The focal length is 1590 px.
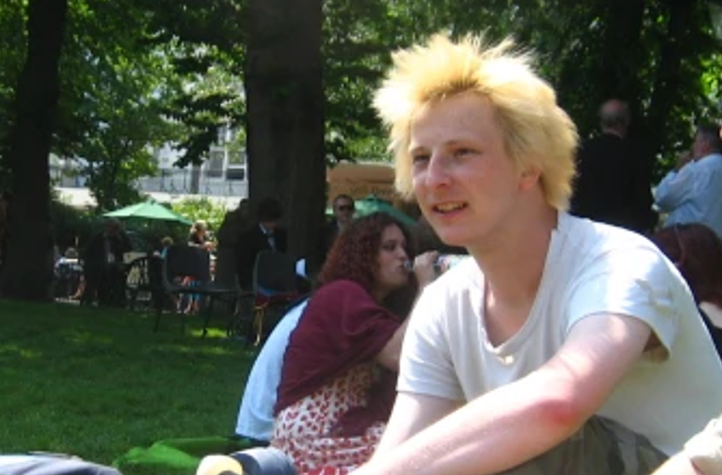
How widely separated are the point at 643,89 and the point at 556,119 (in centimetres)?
1224

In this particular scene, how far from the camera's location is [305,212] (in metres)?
15.6

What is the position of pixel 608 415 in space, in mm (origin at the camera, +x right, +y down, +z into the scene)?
(559, 404, 3667)

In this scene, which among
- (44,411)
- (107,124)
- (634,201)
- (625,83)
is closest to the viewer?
(44,411)

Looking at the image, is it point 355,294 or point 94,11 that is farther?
point 94,11

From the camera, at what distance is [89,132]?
38089 millimetres

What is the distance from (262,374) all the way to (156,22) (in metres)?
13.8

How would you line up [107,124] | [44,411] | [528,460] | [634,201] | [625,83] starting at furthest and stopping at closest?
[107,124], [625,83], [634,201], [44,411], [528,460]

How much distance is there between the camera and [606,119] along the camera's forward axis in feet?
37.1

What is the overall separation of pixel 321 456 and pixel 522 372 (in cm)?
231

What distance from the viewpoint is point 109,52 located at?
27.1 meters

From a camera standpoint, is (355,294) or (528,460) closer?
(528,460)

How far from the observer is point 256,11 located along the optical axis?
50.2ft

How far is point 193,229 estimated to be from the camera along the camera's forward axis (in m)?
36.2

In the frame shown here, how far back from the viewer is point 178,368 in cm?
1298

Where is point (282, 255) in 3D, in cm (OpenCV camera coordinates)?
(-72, 17, 1454)

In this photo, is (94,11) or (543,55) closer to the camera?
(543,55)

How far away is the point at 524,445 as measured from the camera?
10.7ft

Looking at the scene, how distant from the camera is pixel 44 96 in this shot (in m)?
21.3

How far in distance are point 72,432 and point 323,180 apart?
25.3ft

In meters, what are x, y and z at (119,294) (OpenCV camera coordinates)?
(-4.26, 1.01, 27.88)

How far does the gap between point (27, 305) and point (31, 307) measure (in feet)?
1.64

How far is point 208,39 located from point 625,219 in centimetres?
988
